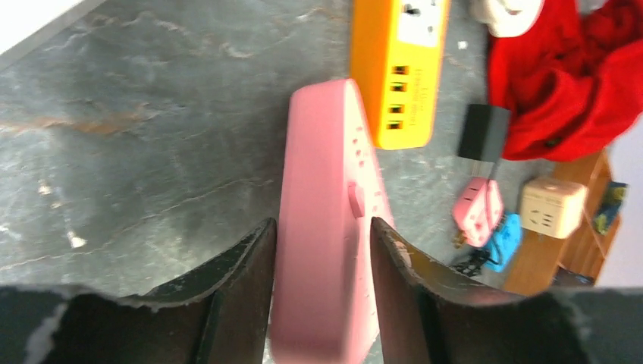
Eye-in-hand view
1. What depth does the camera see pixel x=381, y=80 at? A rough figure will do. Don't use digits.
eighteen centimetres
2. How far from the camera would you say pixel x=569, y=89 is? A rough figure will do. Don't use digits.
twenty-nine centimetres
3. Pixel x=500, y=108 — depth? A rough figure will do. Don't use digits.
twenty-eight centimetres
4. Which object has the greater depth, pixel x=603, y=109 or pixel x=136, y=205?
pixel x=603, y=109
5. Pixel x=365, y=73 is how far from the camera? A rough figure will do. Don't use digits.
nineteen centimetres
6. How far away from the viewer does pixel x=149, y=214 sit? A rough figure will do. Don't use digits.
fifteen centimetres
